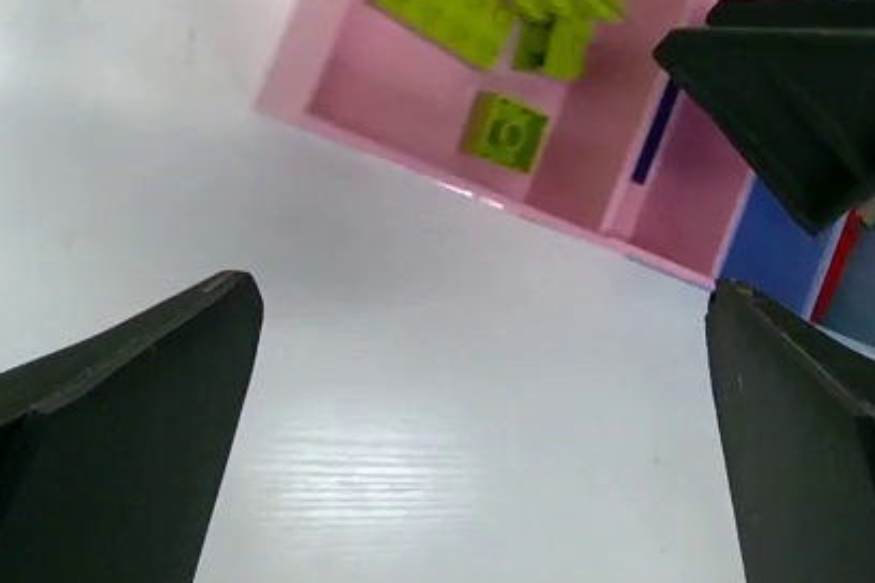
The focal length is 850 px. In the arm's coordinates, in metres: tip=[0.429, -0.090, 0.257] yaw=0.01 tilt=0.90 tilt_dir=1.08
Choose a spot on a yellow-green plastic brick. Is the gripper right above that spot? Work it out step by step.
Yellow-green plastic brick: pixel (502, 133)
Spot straight below the gripper: (199, 177)
Gap right in the image ≈ 0.136 m
Gap up in the image ≈ 0.017 m
Image right, in the arm's axes = (cos(yaw), sin(yaw)) = (cos(0.01), sin(0.01)) = (1.000, 0.010)
Image up, in the arm's axes = (-sin(yaw), cos(yaw)) = (-0.010, 1.000)
Move = gap right × image right + gap up × image up = 0.136 × (1.000, 0.010) + 0.017 × (-0.010, 1.000) = (0.136, 0.018) m
Target = tip + move = (0.429, -0.090) + (0.136, 0.018) = (0.565, -0.072) m
Length of the move = √(0.136² + 0.018²) = 0.137 m
Lined up (within 0.02 m)? 0.137 ≥ 0.02, so no
